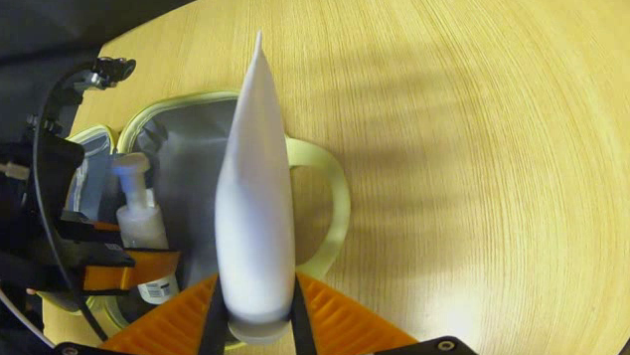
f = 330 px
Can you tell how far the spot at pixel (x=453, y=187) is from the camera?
0.313 m
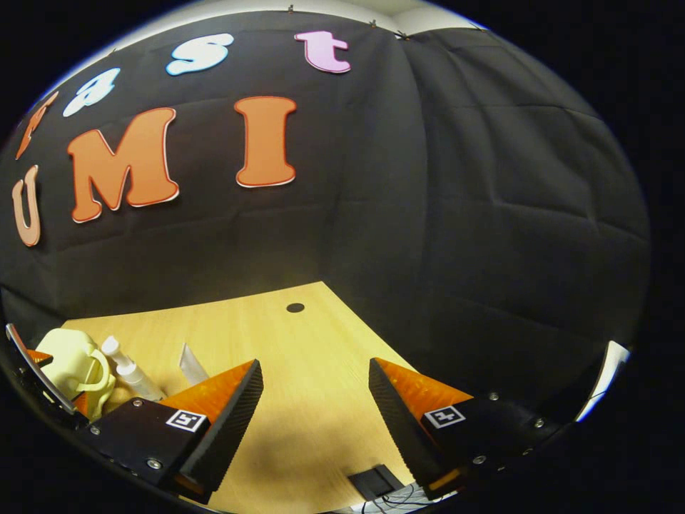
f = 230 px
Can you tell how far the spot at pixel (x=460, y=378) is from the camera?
0.646 m
